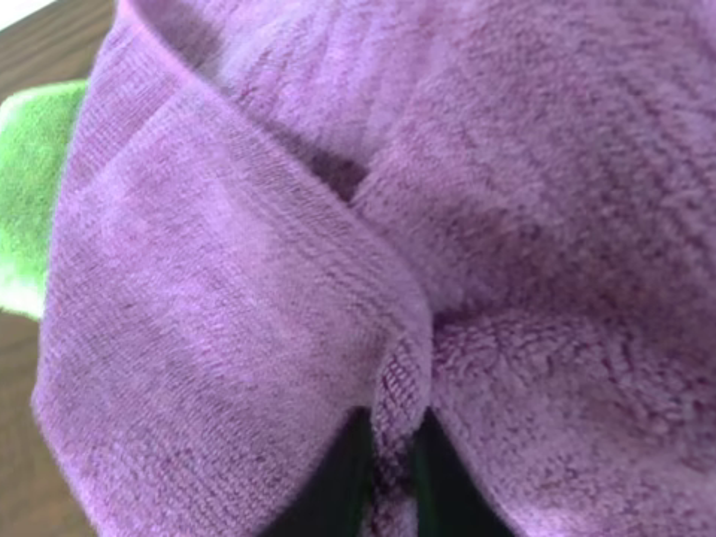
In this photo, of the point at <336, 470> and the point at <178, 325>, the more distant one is the point at <178, 325>.
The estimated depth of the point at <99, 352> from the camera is 13.7 cm.
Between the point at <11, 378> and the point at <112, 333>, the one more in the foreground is the point at <112, 333>.
